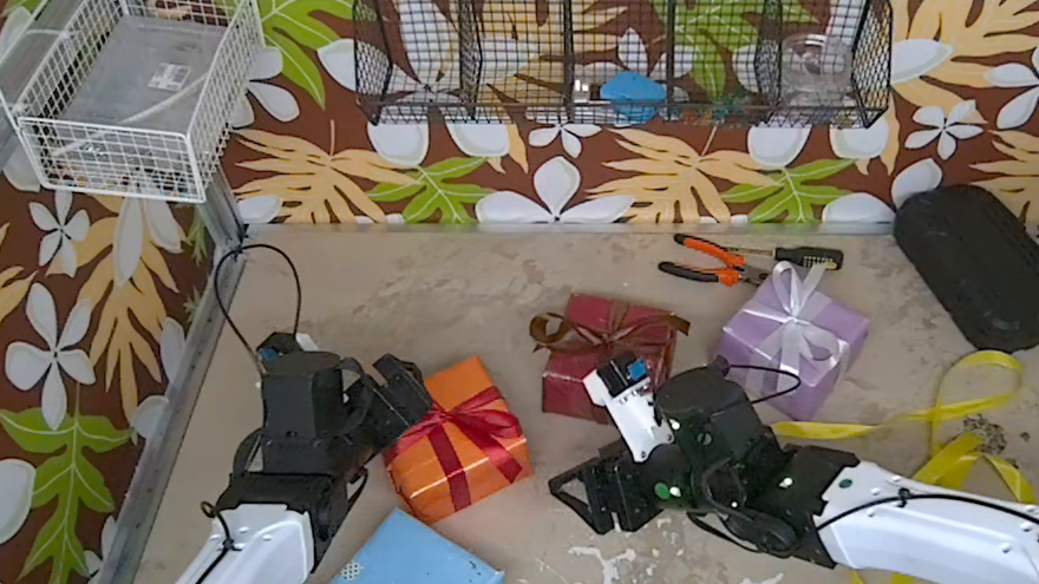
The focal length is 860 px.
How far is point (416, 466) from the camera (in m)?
0.912
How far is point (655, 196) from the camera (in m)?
1.230
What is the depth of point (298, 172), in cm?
119.7
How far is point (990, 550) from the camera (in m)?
0.517
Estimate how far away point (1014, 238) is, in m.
1.140
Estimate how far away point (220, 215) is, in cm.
121.7
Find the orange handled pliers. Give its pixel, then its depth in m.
(734, 270), 1.159 m
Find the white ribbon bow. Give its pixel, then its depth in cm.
(796, 296), 103.2 cm
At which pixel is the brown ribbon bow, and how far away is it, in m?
(549, 328), 1.021 m
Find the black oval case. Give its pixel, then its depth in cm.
(972, 254), 113.2 cm
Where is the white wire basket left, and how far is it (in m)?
(130, 78), 0.870 m
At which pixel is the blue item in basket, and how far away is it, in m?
(631, 93), 0.961 m
